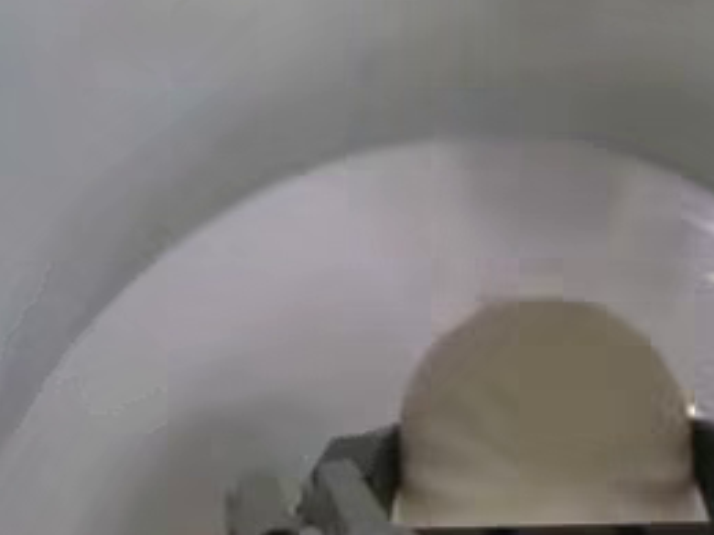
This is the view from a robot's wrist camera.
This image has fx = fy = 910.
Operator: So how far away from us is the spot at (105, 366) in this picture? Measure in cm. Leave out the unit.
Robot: 29.0
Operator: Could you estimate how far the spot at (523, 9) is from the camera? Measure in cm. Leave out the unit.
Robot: 31.3
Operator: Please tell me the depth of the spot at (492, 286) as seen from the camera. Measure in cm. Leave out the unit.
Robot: 29.4
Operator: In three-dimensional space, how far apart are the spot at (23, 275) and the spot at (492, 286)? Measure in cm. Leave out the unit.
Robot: 15.2
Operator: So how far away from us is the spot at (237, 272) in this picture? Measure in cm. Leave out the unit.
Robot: 29.2
